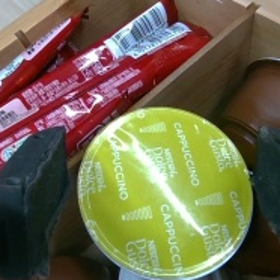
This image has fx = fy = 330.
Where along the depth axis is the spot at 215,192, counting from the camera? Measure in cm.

9.6

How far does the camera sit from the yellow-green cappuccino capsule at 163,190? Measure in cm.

9.7

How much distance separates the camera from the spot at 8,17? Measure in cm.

27.0

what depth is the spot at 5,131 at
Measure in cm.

11.5

